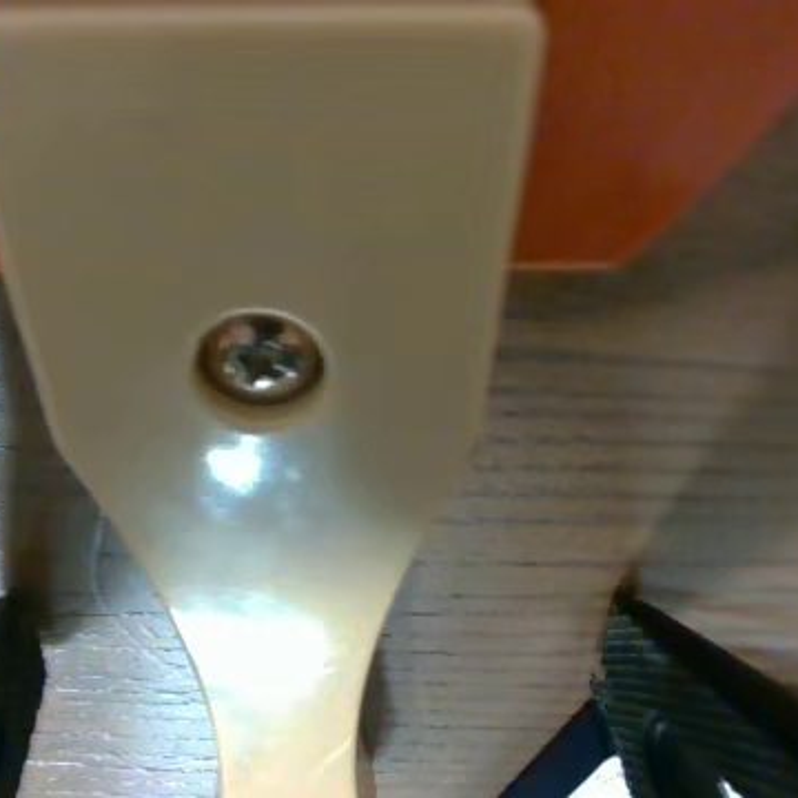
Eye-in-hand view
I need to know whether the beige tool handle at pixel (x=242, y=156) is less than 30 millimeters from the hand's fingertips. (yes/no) No.
